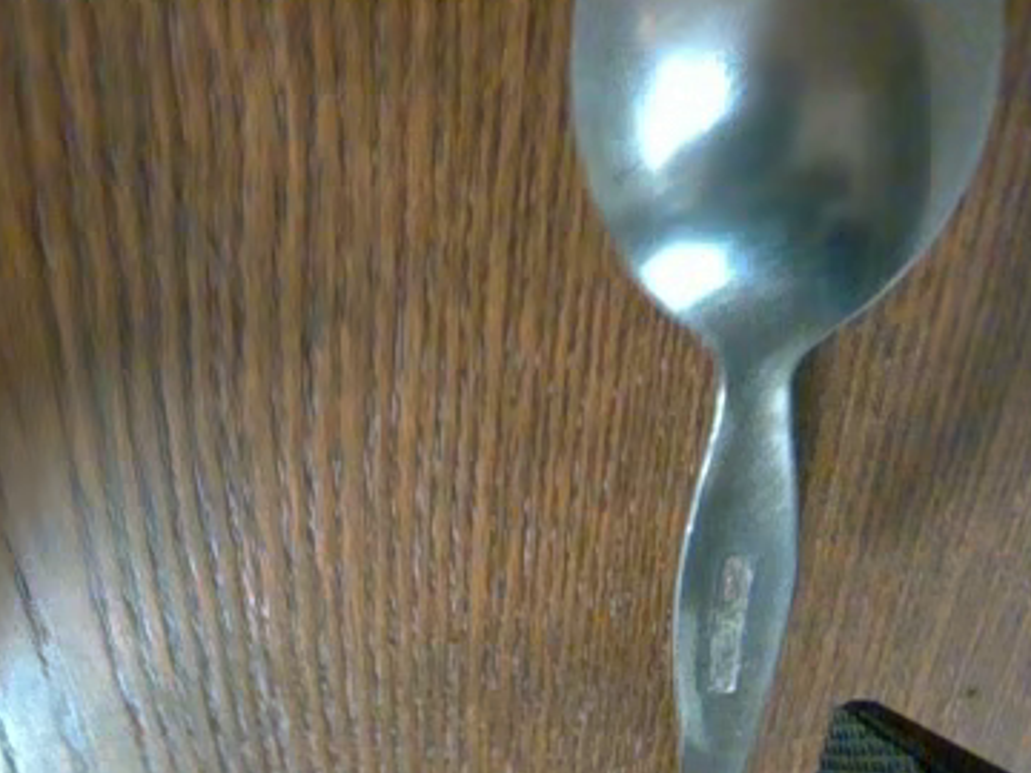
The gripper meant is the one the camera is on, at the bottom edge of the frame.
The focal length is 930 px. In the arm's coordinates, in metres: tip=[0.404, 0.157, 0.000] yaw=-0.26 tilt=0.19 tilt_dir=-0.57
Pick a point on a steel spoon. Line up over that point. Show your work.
Steel spoon: pixel (786, 30)
Going straight down, the gripper lands at: (357, 684)
Error right in the picture ≈ 0.031 m
Error up in the picture ≈ 0.068 m
Picture right, in the arm's axes = (cos(yaw), sin(yaw)) = (cos(-0.26), sin(-0.26)) = (0.966, -0.257)
Picture up, in the arm's axes = (-sin(yaw), cos(yaw)) = (0.257, 0.966)
Move = error right * picture right + error up * picture up = 0.031 * (0.966, -0.257) + 0.068 * (0.257, 0.966) = (0.047, 0.058) m
Goal = tip + move = (0.404, 0.157) + (0.047, 0.058) = (0.451, 0.215) m
Distance to move = sqrt(0.047^2 + 0.058^2) = 0.075 m
Lined up before moving (within 0.02 m)? 0.075 >= 0.02, so no
